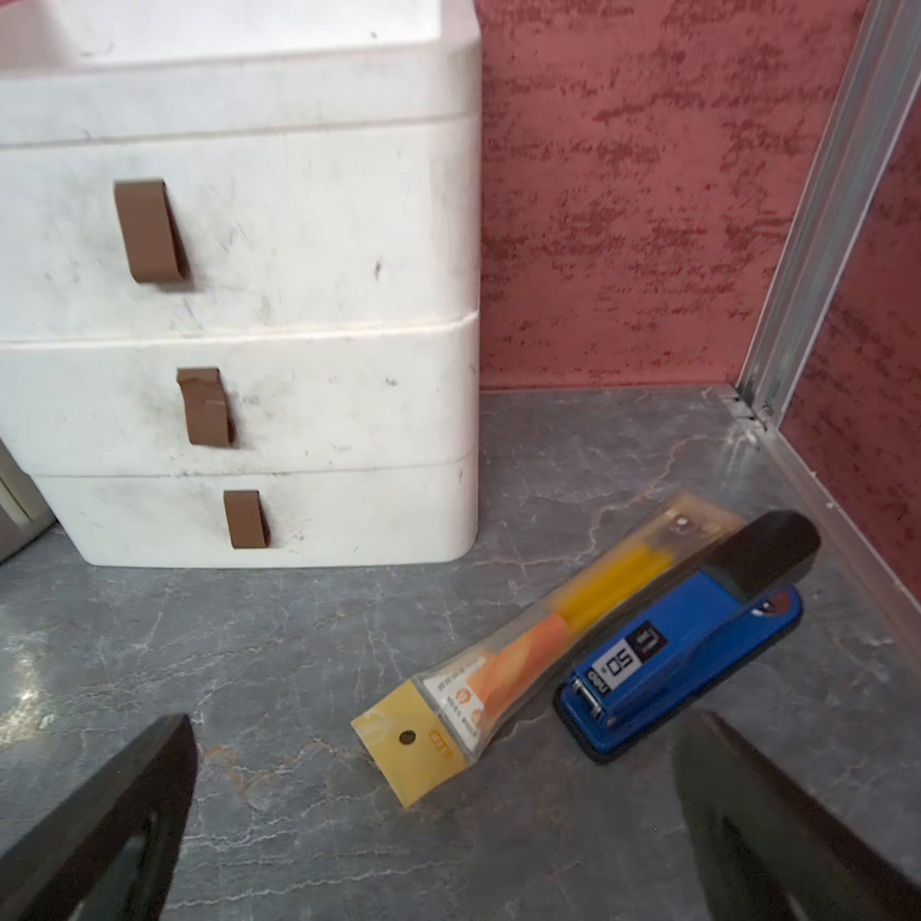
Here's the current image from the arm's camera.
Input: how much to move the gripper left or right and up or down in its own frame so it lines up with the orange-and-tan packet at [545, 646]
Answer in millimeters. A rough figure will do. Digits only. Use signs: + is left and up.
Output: -59, -113
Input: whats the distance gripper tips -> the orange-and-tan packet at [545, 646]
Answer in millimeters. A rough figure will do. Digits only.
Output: 185
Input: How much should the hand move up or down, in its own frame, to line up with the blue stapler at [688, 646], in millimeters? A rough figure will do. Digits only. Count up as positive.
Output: -90
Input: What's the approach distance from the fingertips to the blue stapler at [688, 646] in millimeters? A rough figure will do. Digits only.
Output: 111
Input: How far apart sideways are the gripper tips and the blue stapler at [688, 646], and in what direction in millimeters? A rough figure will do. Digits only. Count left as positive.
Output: -116
